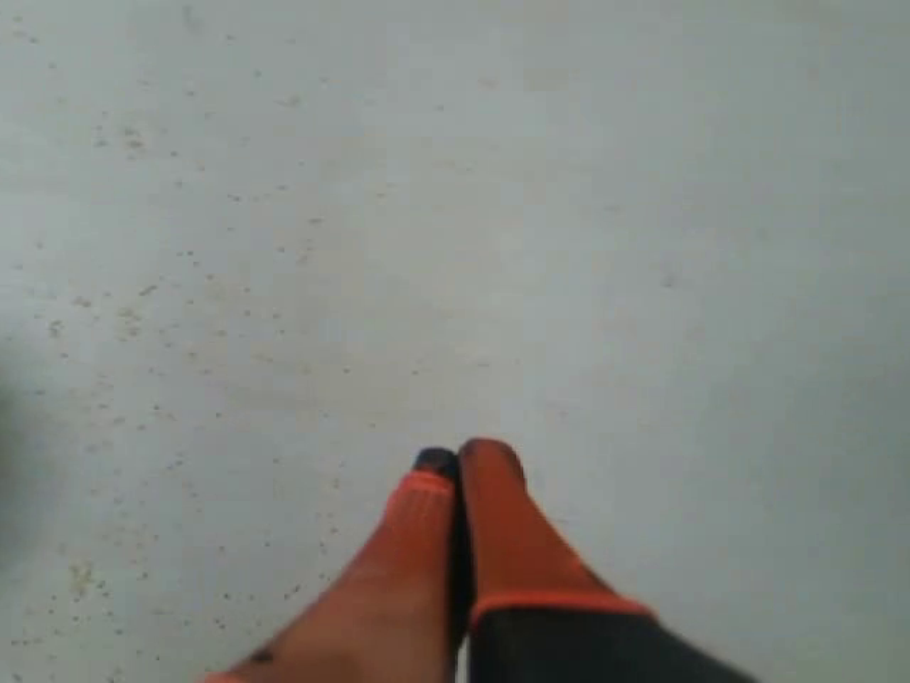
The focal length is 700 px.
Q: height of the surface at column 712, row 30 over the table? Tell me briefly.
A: Its height is 0.0 cm.
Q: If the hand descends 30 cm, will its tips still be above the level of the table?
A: No.
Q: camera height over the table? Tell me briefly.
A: It's 27.4 cm up.
